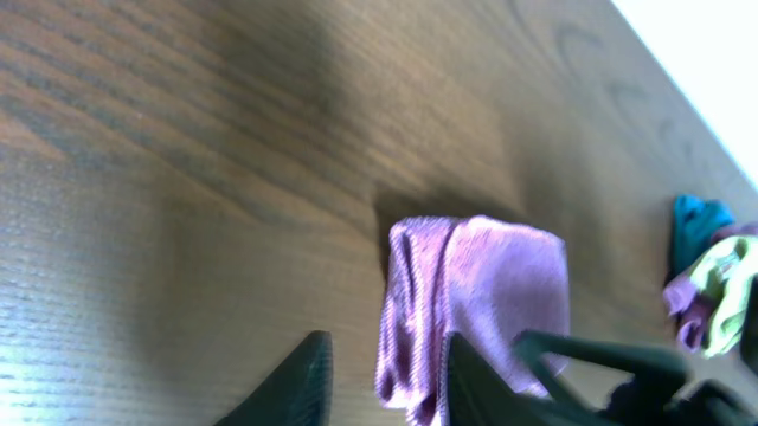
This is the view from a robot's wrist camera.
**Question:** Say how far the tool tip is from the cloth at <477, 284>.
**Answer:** About 13.6 centimetres from the cloth at <477, 284>.

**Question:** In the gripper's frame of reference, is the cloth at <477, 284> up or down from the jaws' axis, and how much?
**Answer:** It's 6.1 centimetres down in the gripper's frame.

